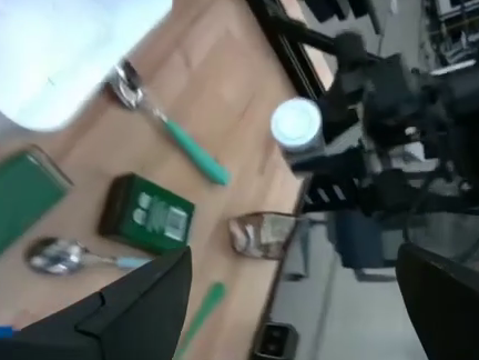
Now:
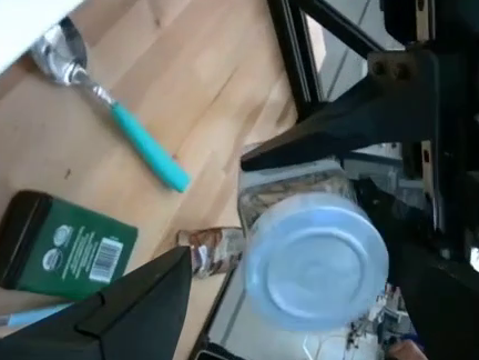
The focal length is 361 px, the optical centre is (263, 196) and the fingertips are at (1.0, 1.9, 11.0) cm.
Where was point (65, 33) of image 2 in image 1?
[130, 74]
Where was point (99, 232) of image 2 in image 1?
[168, 202]
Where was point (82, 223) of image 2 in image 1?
[156, 194]
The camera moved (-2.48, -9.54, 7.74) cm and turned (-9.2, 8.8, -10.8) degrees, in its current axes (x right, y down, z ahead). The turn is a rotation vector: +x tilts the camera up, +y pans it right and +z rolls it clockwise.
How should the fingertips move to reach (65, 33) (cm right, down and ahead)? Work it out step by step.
Match in image 1: (130, 74)
Lens distortion: small
Corrected for the turn = (130, 74) rotated by (9.2, -8.8, 10.8) degrees = (85, -39)
Disparity in y = -39 - 33 = -72 px
Pixels from centre = -39 - 196 = -235 px
Depth = (focal length * move down - pixels from centre * move ahead) / disparity = (361 * (-9.54) - (-235) * 7.74) / (-72) = (-3443.94 - (-1818.9)) / (-72) = -1625.04 / (-72) = 22.6 cm
Right of the camera ≈ -12.6 cm
Down from the camera ≈ -10.3 cm
From the fingertips = (right, down, depth) - fingertips = (-12.6, -10.3, 22.6) - (1.0, 1.9, 11.0) = (-13.6, -12.2, 11.6) cm
Between the fingers? no
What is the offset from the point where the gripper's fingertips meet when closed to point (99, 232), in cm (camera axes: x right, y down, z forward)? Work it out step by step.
Match in image 1: (168, 202)
Lens distortion: small
Corrected for the turn = (168, 202) rotated by (9.2, -8.8, 10.8) degrees = (110, 118)
Disparity in y = 118 - 232 = -114 px
Pixels from centre = 118 - 196 = -78 px
Depth = (focal length * move down - pixels from centre * move ahead) / disparity = (361 * (-9.54) - (-78) * 7.74) / (-114) = (-3443.94 - (-603.72)) / (-114) = -2840.22 / (-114) = 24.9 cm
Right of the camera = (x - centre x) * depth / focal length = (99 - 263) * 24.9 / 361 = -11.3 cm
Down from the camera = (y - centre y) * depth / focal length = (232 - 196) * 24.9 / 361 = 2.5 cm
From the fingertips = (right, down, depth) - fingertips = (-11.3, 2.5, 24.9) - (1.0, 1.9, 11.0) = (-12.3, 0.6, 13.9) cm
Between the fingers? no
